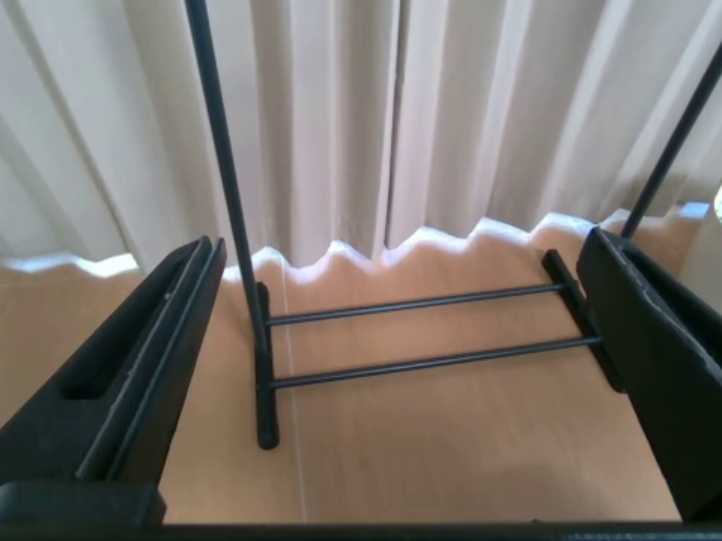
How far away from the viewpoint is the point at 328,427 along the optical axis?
1.001 meters

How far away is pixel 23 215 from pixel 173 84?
532 millimetres

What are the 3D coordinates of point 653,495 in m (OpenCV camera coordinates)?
(0.548, 0.421, 0.911)

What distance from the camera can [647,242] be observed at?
4.565 ft

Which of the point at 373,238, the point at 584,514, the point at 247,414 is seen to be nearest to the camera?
the point at 584,514

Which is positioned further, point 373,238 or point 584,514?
point 373,238

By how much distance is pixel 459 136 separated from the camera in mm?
1134

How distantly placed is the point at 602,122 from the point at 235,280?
1.003 meters

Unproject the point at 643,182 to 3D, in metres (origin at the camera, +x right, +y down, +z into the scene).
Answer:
(0.792, -0.248, 1.374)

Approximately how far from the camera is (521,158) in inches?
48.94

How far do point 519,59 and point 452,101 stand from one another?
0.559ft

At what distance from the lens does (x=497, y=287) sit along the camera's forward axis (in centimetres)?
127.3

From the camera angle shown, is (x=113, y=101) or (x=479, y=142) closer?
(x=113, y=101)

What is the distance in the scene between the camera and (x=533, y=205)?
1320 mm

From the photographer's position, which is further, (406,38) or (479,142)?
(479,142)

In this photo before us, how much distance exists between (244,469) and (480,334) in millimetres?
602

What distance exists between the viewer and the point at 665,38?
3.417ft

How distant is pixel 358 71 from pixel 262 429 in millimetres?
728

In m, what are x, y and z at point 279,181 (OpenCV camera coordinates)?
(-0.185, -0.203, 1.118)

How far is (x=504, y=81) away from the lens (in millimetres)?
1053

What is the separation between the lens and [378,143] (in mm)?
1049

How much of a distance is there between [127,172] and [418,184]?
66.2cm

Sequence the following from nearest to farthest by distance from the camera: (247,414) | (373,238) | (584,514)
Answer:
(584,514) < (247,414) < (373,238)
